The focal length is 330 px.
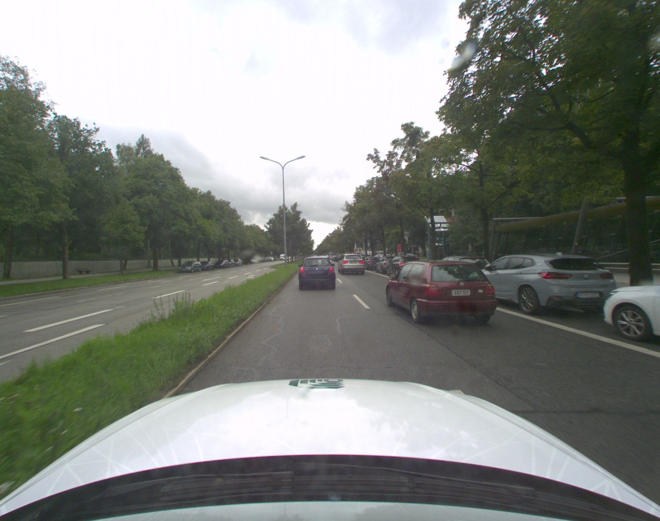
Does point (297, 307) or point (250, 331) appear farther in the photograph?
point (297, 307)

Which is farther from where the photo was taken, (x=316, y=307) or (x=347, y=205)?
(x=347, y=205)

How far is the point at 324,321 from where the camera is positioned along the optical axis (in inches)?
300

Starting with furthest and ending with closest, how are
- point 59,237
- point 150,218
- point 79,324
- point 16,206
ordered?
point 59,237 > point 150,218 > point 16,206 > point 79,324

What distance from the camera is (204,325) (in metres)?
5.45

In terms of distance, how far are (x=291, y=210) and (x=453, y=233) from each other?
23753 millimetres

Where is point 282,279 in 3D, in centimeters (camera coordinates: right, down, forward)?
(-254, 99, 1717)

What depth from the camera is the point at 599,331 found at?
6.72 meters

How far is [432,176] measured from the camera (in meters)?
18.5

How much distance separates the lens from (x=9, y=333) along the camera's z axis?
22.8 feet

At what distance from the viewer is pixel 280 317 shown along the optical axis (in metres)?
8.25

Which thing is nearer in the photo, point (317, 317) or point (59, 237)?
point (317, 317)

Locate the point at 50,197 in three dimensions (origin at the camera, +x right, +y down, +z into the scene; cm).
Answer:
(-1740, -385, 1950)

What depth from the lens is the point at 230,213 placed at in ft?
228

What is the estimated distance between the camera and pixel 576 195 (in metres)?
13.3

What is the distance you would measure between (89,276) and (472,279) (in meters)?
32.9

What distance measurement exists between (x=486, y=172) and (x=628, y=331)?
11.7 metres

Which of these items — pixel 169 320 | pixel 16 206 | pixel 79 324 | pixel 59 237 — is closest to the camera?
pixel 169 320

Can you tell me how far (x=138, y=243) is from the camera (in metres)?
32.7

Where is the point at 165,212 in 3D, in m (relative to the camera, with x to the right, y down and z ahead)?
(-19.20, -5.46, 37.26)

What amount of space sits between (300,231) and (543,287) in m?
45.4

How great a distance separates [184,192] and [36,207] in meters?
19.8

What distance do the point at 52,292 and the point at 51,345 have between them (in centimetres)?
1743
